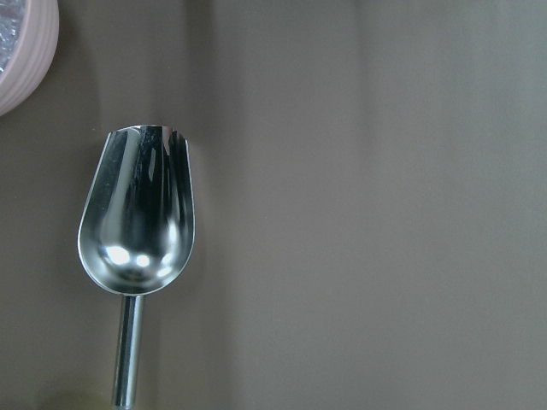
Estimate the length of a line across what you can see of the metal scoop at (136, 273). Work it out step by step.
True span ≈ 21.6 cm
Edge pixels: (136, 126), (136, 375)
Span in the image = 375 - 126 = 249 px
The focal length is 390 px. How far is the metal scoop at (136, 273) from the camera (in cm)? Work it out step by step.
Depth = focal length × true span / span in the image = 390 × 21.6 / 249 = 33.8 cm
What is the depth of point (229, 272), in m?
0.373
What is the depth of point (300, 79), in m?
0.358
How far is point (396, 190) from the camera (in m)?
0.363
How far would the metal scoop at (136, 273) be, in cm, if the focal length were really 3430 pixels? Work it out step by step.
Depth = focal length × true span / span in the image = 3430 × 21.6 / 249 = 297.5 cm
